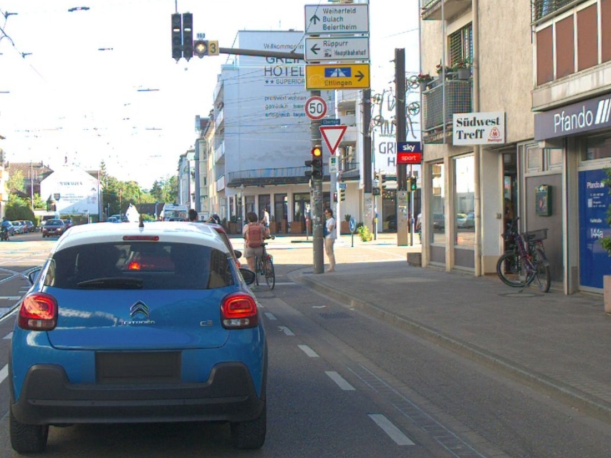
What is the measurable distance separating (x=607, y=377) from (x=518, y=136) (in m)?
9.88

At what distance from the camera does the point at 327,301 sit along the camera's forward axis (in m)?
16.7

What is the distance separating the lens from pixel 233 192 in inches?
2910

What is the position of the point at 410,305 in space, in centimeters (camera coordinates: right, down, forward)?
(167, 115, 1440)

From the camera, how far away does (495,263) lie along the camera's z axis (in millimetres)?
19269

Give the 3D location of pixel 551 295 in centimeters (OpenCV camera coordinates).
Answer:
(397, 103, 1483)

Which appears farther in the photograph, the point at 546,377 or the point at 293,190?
the point at 293,190

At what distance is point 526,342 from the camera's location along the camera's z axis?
10.1m

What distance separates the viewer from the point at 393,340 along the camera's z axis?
449 inches

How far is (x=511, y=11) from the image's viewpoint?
17.6m

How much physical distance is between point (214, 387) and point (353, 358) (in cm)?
482

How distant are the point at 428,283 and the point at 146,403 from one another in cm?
1305

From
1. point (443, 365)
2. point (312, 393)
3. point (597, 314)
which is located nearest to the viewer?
point (312, 393)

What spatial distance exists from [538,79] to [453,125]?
4452 mm

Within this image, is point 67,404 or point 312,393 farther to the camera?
point 312,393

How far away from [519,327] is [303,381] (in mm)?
3735

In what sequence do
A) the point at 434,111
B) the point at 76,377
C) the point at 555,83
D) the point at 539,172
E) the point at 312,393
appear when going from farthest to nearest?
1. the point at 434,111
2. the point at 539,172
3. the point at 555,83
4. the point at 312,393
5. the point at 76,377

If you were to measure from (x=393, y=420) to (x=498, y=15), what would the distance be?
1292 cm

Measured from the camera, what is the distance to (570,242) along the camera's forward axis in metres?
15.2

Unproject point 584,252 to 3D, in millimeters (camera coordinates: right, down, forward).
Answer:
(4540, 359, 15064)

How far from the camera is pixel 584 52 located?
1352 centimetres

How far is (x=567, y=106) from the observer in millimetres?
14207

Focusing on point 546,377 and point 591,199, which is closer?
point 546,377
